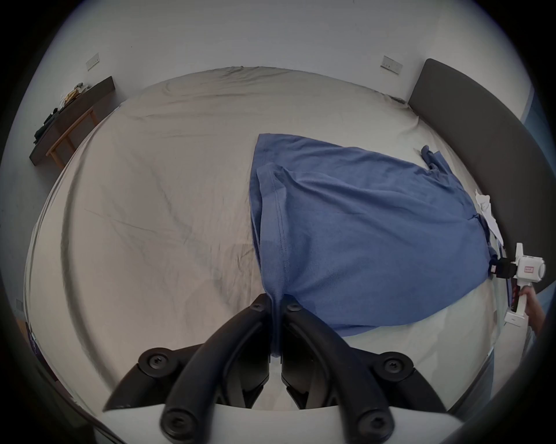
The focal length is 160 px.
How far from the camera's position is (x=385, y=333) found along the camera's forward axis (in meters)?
0.141

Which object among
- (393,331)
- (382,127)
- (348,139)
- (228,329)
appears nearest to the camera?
(228,329)

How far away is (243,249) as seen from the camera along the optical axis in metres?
0.179

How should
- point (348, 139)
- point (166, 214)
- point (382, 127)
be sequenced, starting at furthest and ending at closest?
point (382, 127), point (348, 139), point (166, 214)

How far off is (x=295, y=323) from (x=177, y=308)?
14.1 cm

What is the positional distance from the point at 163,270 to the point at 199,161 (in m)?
0.179

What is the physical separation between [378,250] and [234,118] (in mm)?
382

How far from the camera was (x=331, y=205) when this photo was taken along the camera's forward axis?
207 millimetres

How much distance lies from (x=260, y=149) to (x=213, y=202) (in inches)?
5.01

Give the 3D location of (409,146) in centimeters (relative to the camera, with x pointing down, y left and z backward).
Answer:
(-23.5, -40.2, -36.6)

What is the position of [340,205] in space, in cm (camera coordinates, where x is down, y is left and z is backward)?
(-2.3, -8.3, -20.6)

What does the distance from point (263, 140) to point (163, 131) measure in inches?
10.06

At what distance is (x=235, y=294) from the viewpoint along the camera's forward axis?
0.155m

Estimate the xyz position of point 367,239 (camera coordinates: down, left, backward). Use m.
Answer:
(0.021, -0.112, -0.187)

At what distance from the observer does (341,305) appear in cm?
15.0

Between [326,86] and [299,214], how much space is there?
736mm

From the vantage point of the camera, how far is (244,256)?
176mm

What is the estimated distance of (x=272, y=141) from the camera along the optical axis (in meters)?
0.275

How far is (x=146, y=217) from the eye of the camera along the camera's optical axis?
18.7 cm

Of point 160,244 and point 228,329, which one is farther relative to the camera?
point 160,244

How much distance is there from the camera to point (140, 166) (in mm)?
234

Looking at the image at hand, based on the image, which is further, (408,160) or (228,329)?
(408,160)
